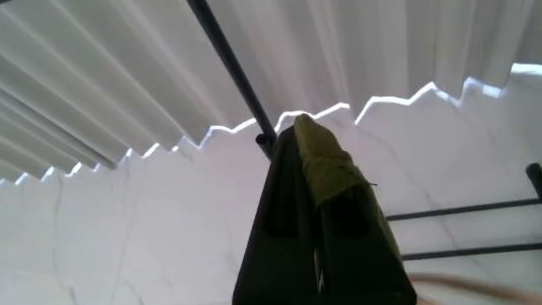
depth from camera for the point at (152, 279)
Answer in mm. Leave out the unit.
1400

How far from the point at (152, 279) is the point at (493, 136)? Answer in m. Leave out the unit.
1.491

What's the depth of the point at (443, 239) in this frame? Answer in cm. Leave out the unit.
110.5

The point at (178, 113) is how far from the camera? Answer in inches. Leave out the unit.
59.0

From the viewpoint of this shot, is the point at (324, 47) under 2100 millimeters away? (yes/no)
yes

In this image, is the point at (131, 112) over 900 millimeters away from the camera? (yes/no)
yes

